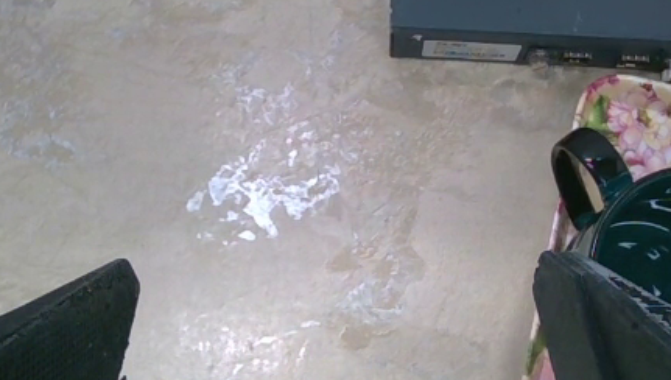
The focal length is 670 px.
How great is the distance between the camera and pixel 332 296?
1.110 ft

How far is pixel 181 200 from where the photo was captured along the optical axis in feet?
1.163

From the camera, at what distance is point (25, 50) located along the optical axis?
37.9 centimetres

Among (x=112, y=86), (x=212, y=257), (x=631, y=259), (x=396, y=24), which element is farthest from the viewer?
(x=112, y=86)

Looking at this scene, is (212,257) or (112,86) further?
(112,86)

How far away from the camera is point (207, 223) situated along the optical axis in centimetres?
35.1

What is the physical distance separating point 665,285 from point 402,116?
0.153 m

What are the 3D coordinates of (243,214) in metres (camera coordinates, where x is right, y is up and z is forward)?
(-0.047, -0.012, 0.351)

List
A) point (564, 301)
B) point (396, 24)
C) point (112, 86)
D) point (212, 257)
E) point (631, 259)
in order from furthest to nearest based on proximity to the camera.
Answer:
point (112, 86) → point (212, 257) → point (396, 24) → point (631, 259) → point (564, 301)

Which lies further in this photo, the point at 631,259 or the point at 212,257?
the point at 212,257

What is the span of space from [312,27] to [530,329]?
0.197 metres

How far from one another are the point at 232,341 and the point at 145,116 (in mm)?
129

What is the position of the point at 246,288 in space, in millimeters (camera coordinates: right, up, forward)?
(-44, -49, 342)

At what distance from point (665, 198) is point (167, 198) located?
0.240 metres

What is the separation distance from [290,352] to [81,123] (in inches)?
6.51

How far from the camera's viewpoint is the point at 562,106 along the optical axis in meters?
0.350

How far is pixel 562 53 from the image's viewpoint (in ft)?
1.094

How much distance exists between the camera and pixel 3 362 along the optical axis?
0.318ft

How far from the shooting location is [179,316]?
34.2 centimetres

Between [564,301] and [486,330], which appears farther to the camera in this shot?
[486,330]

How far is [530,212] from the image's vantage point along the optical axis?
0.339 metres

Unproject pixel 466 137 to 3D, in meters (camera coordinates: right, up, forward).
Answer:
(0.070, 0.028, 0.350)

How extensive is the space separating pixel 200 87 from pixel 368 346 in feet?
0.535
